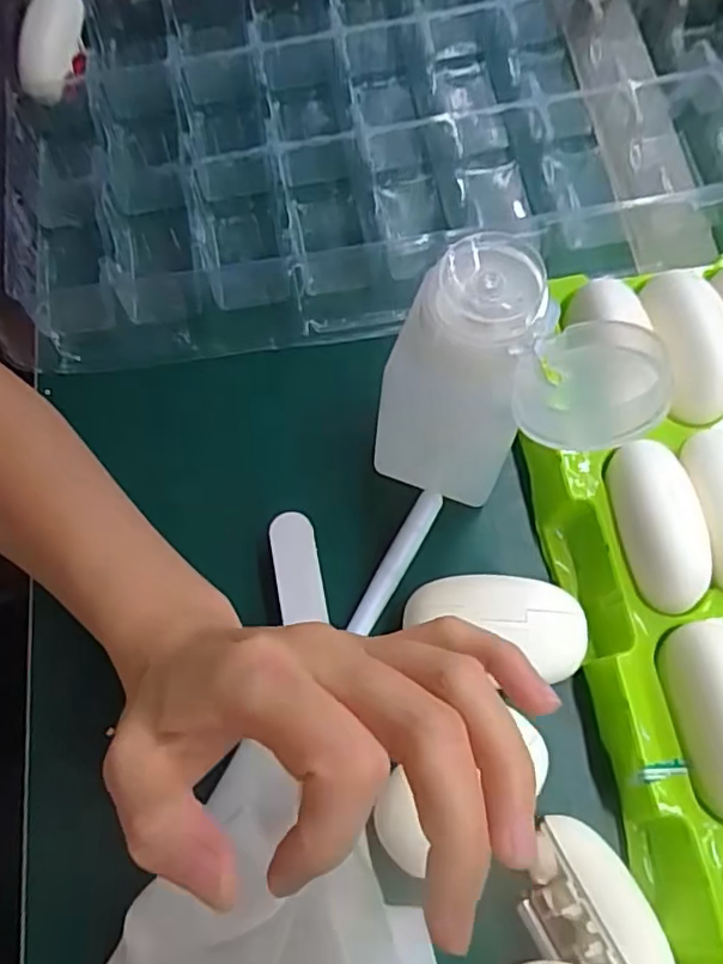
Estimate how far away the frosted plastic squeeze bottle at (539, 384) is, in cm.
24.6
